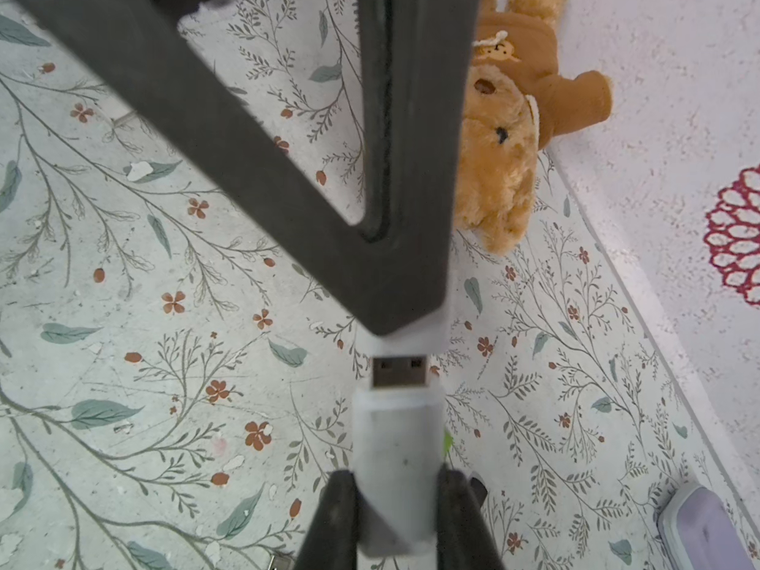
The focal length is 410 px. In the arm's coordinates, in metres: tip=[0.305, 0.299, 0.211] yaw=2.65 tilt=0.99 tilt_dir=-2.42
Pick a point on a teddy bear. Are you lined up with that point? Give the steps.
Teddy bear: pixel (526, 105)
Where the gripper would land if lowered straight down: (399, 497)
Offset right in the image ~ 0.157 m
Offset up in the image ~ 0.257 m
Image right, in the arm's axes = (cos(yaw), sin(yaw)) = (cos(2.65), sin(2.65)) = (-0.882, 0.472)
Image up, in the arm's axes = (-sin(yaw), cos(yaw)) = (-0.472, -0.882)
Move = offset right * image right + offset up * image up = 0.157 * (-0.882, 0.472) + 0.257 * (-0.472, -0.882) = (-0.260, -0.153) m
New position = tip + move = (0.305, 0.299) + (-0.260, -0.153) = (0.045, 0.146) m
Length of the move = sqrt((-0.260)**2 + (-0.153)**2) = 0.302 m
Lined up (within 0.02 m)? 0.302 >= 0.02, so no
